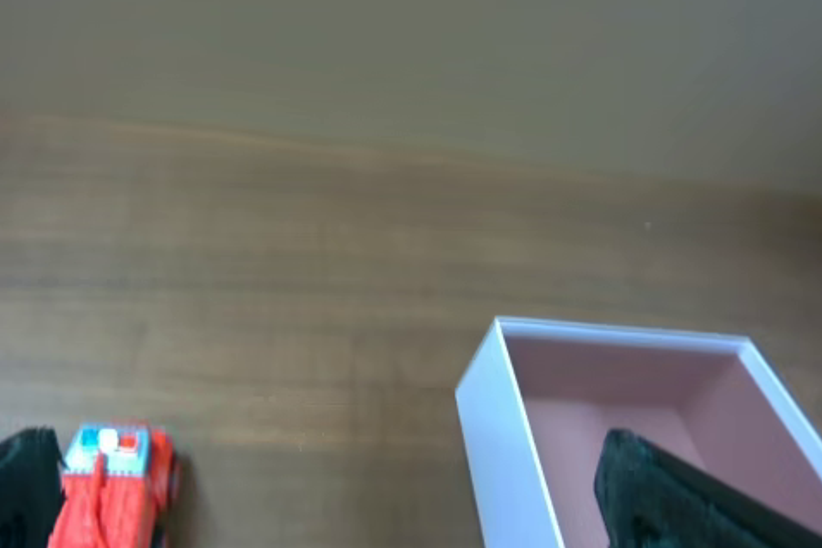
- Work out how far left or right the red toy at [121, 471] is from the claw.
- 10.8 centimeters to the left
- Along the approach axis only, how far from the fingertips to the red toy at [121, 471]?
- around 13.7 centimeters
